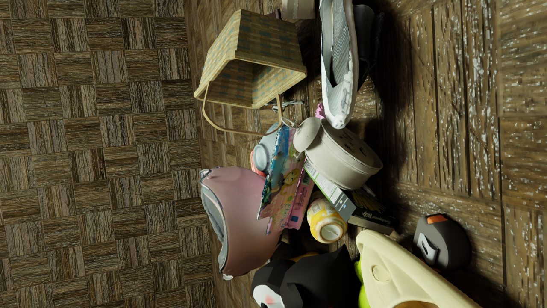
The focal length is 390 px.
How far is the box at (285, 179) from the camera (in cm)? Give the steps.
Edges: (293, 127), (269, 233)
Real span ≈ 18.3 cm
Apparent span = √((293 − 269)² + (233 − 127)²) = 109 px
Distance = focal length × real span ÷ apparent span = 390 × 18.3 ÷ 109 = 65.5 cm
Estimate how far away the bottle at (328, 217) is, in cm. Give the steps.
Edges: (312, 195), (344, 235)
Real span ≈ 8.9 cm
Apparent span = √((344 − 312)² + (235 − 195)²) = 51 px
Distance = focal length × real span ÷ apparent span = 390 × 8.9 ÷ 51 = 68.1 cm
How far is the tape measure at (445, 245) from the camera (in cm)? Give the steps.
Edges: (412, 244), (470, 244)
Real span ≈ 6.4 cm
Apparent span = 470 − 412 = 58 px
Distance = focal length × real span ÷ apparent span = 390 × 6.4 ÷ 58 = 43.0 cm
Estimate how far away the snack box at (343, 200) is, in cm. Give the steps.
Edges: (305, 161), (390, 234)
Real span ≈ 16.2 cm
Apparent span = √((390 − 305)² + (234 − 161)²) = 112 px
Distance = focal length × real span ÷ apparent span = 390 × 16.2 ÷ 112 = 56.4 cm
